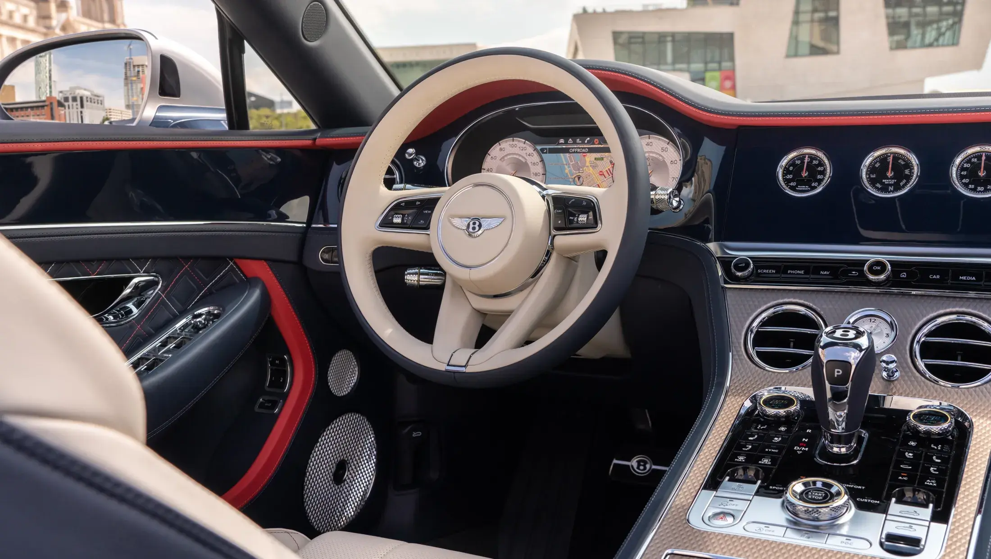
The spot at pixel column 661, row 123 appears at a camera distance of four feet.
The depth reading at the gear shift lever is three feet.
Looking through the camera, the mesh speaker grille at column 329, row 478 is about five feet away.
